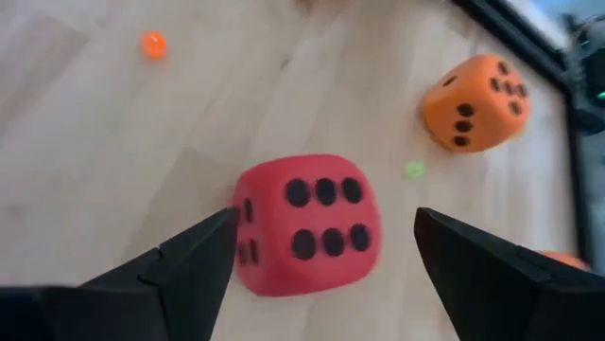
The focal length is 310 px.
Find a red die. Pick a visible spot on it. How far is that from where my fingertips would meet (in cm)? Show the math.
Where the fingertips would meet: at (331, 221), depth ≈ 10.9 cm
Red die: at (309, 217), depth ≈ 17.1 cm
Forward = object depth - fingertip depth = 17.1 - 10.9 = 6.2 cm
Right of the fingertips ≈ -0.6 cm
Down from the fingertips ≈ 0.8 cm
Total distance = sqrt(forward^2 + right^2 + down^2) = sqrt(6.2^2 + (-0.6)^2 + 0.8^2) = 6.3 cm
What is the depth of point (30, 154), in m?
0.192
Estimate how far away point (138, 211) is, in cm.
21.0
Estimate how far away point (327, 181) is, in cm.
18.3
